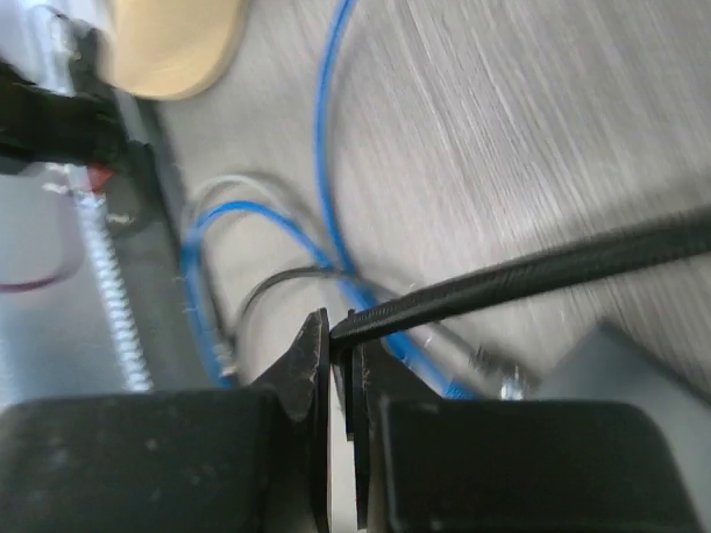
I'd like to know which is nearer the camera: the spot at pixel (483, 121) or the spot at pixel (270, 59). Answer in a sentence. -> In the depth comparison of the spot at pixel (483, 121) and the spot at pixel (270, 59), the closer one is the spot at pixel (483, 121).
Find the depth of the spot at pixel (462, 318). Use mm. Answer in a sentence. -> The spot at pixel (462, 318) appears at a camera distance of 256 mm.
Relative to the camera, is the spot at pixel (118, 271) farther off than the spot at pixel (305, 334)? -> Yes.
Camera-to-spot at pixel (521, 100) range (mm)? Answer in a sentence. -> Looking through the camera, the spot at pixel (521, 100) is about 223 mm away.
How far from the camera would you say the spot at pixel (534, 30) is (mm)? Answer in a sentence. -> The image puts the spot at pixel (534, 30) at a depth of 216 mm.
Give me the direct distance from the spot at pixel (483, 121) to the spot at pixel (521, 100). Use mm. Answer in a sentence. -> The segment joining the spot at pixel (483, 121) and the spot at pixel (521, 100) has a length of 21 mm.
